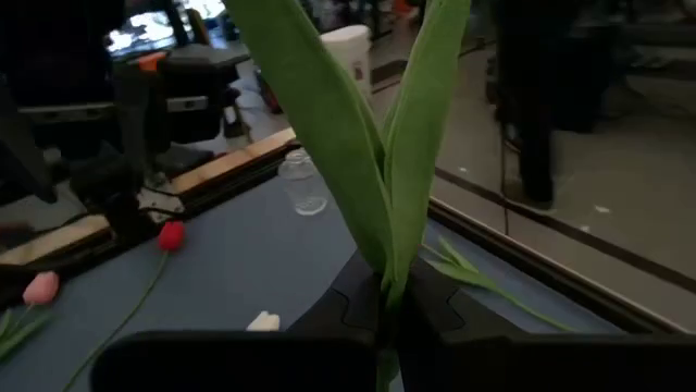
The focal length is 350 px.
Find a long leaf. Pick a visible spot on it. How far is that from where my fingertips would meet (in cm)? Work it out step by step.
Where the fingertips would meet: pixel (385, 258), depth ≈ 10.9 cm
Long leaf: pixel (327, 110), depth ≈ 8.1 cm
Ahead = object depth - fingertip depth = 8.1 - 10.9 = -2.8 cm
Right of the fingertips ≈ -1.6 cm
Down from the fingertips ≈ -3.9 cm
Total distance = sqrt(ahead^2 + right^2 + down^2) = sqrt((-2.8)^2 + (-1.6)^2 + (-3.9)^2) = 5.1 cm
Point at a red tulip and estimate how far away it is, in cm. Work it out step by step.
Pixel: (170, 240)
Edges: (171, 221), (171, 250)
Apparent span = 250 - 221 = 29 px
Actual span ≈ 4.5 cm
Distance = focal length * actual span / apparent span = 350 * 4.5 / 29 = 54.3 cm
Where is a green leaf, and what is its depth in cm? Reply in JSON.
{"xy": [17, 338], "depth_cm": 44.0}
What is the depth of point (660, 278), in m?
1.33
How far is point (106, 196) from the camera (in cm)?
52.8
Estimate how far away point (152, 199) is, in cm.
60.4
